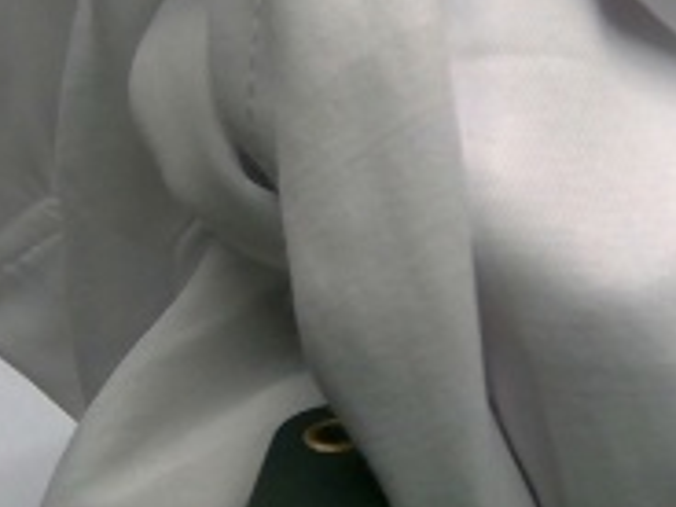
Is the spot at (247, 292) nearer to the camera than the spot at (655, 192), or the other way round? Of the spot at (655, 192) and the spot at (247, 292), the one in front from the camera's view is the spot at (655, 192).
the depth at the cloth at pixel (527, 203)? (in mm) The distance from the camera to the cloth at pixel (527, 203) is 68 millimeters.
How far away does the spot at (383, 365) sit from the point where this was shot? (in mm) From where the picture was taken, the spot at (383, 365) is about 66 millimeters away.
Where along the depth axis is the spot at (23, 424), counting from the camera? (in mm) The distance between the camera and the spot at (23, 424) comes out to 282 millimeters.
